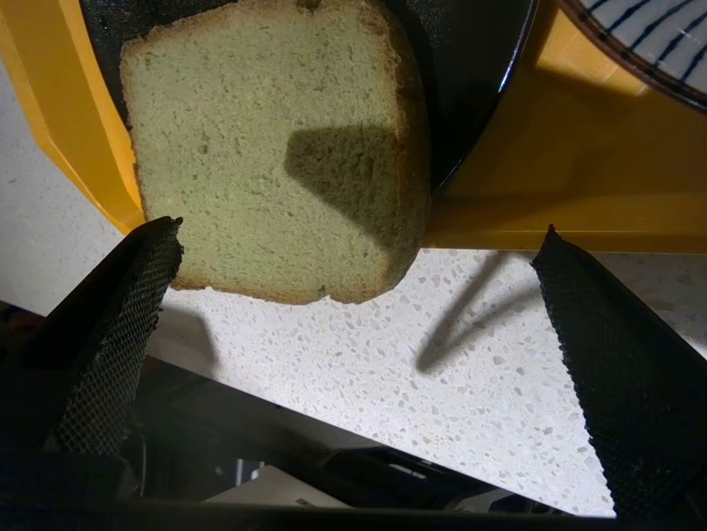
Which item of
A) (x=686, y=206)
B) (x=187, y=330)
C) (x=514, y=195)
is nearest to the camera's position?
(x=686, y=206)

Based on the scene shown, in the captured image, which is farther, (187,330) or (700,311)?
(187,330)

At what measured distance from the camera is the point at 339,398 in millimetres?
237

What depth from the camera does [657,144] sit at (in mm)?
118

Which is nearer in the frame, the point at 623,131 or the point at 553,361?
the point at 623,131

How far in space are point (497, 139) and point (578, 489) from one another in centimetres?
12.9

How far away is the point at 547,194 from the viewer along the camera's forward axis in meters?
0.136

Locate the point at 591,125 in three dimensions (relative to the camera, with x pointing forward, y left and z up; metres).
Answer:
(0.125, -0.059, 0.035)

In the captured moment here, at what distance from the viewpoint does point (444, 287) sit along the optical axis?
0.566 feet

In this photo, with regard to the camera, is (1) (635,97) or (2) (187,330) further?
(2) (187,330)

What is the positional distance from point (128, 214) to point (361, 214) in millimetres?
195

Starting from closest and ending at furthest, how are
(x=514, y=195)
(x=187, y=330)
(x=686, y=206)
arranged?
(x=686, y=206) < (x=514, y=195) < (x=187, y=330)

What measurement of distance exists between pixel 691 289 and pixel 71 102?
289mm

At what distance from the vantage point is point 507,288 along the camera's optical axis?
0.522 feet

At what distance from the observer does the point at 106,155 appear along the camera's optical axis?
0.870ft

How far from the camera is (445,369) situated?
18.9cm

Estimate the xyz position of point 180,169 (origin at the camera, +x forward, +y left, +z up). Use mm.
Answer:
(175, 66, 36)

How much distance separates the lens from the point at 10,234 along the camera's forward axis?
40.9 centimetres

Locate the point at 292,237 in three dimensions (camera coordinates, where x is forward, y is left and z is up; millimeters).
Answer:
(155, 20, 9)

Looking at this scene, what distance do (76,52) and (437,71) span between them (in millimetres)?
221

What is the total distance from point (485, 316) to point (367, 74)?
0.090 metres

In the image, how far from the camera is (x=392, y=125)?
0.123 m

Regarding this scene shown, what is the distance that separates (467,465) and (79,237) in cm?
29.1
